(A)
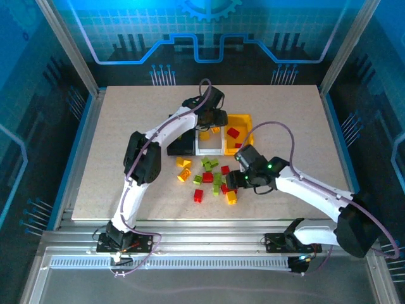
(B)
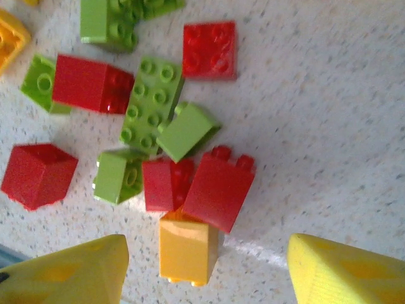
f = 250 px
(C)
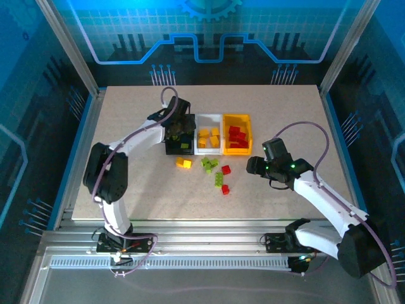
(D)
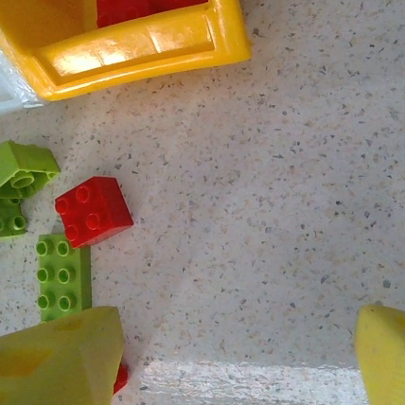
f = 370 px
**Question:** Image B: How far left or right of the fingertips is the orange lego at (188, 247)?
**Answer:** Left by 0.010 metres

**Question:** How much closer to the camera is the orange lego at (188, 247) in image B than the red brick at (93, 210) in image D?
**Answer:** 0.054 metres

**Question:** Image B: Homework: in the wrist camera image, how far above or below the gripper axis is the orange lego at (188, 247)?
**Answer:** Down by 0.045 metres

